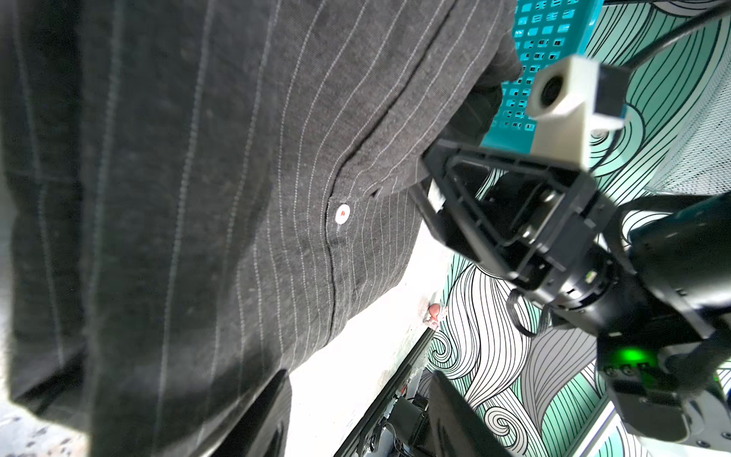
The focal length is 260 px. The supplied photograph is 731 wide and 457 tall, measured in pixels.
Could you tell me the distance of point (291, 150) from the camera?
0.284 feet

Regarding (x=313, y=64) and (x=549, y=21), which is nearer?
(x=313, y=64)

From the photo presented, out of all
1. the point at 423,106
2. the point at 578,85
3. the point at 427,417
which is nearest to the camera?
the point at 423,106

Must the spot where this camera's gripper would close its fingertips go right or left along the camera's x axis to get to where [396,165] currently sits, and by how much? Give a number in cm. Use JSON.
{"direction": "right", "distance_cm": 2.0}

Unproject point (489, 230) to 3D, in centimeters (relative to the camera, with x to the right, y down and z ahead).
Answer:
(7.4, -0.1, 14.8)

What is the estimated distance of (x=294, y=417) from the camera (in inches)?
9.03

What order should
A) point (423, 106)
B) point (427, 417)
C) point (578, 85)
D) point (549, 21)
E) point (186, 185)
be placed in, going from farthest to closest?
1. point (427, 417)
2. point (549, 21)
3. point (578, 85)
4. point (423, 106)
5. point (186, 185)

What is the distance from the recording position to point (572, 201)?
0.447 feet

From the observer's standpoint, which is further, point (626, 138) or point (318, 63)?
point (626, 138)

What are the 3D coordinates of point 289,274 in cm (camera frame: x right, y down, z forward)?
(-3.2, 1.7, 11.4)

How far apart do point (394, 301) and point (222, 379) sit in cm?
28.7

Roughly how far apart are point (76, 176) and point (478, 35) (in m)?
0.14

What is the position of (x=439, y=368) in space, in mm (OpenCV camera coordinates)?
(240, 386, 779)

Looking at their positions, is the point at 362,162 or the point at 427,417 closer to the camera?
the point at 362,162

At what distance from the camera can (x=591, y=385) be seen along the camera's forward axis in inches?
22.51

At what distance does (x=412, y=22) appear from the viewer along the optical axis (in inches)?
3.38

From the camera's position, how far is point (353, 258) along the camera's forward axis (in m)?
0.16

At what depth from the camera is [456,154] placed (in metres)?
0.15

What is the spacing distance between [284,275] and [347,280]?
5.8 cm

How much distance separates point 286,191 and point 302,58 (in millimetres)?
40

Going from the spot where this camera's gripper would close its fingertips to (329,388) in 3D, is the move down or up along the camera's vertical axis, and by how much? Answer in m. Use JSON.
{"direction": "down", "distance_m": 0.103}

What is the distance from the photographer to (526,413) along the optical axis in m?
0.66

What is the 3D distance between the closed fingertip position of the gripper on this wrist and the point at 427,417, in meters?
0.48

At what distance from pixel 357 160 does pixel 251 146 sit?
0.06 m

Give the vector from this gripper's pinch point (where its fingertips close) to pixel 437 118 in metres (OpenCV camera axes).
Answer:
(0.037, -0.102, 0.028)

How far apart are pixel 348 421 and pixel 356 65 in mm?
403

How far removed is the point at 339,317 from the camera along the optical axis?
0.17 m
